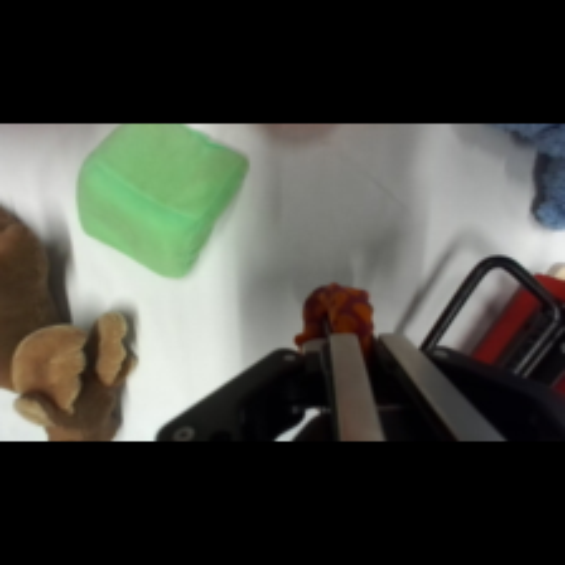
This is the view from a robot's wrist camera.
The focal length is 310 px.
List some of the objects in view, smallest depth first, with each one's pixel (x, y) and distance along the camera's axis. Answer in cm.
1. green fabric cube: [152, 192], 17.6 cm
2. brown moose plush toy: [69, 382], 20.7 cm

